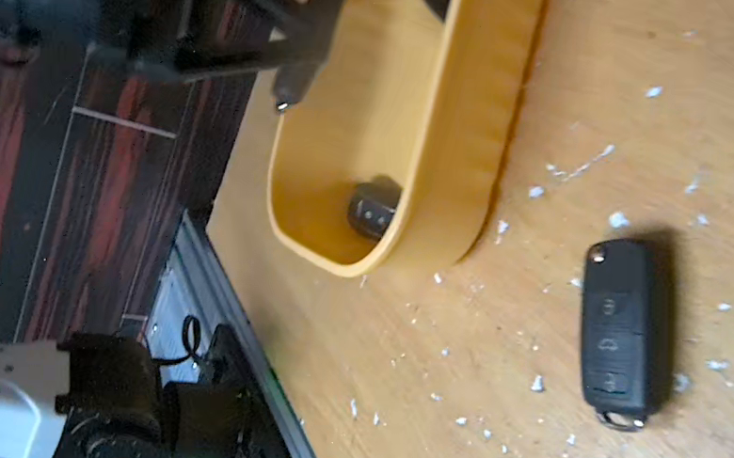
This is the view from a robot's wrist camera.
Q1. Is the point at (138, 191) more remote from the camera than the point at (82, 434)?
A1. Yep

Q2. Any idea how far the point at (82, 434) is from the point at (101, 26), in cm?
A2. 29.5 centimeters

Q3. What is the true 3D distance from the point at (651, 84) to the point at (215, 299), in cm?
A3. 47.6 centimeters

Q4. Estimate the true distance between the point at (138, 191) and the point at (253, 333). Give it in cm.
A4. 28.1 centimeters

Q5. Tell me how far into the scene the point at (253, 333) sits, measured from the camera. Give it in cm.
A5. 55.2 centimeters

